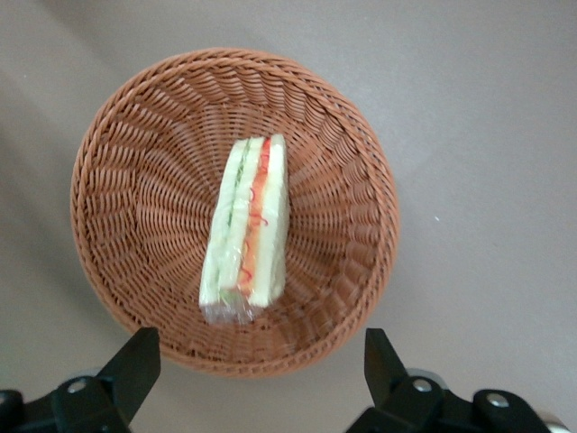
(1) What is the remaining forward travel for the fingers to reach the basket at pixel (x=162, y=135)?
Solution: 19.5 cm
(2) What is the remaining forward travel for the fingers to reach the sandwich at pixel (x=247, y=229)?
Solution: 9.7 cm
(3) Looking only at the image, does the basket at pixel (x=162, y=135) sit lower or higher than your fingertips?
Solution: Higher
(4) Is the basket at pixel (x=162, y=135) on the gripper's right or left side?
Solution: Left
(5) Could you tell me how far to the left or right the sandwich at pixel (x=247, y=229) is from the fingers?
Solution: Left: 1.9 cm
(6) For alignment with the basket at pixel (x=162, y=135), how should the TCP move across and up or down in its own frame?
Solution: Left: 11.1 cm, up: 10.4 cm
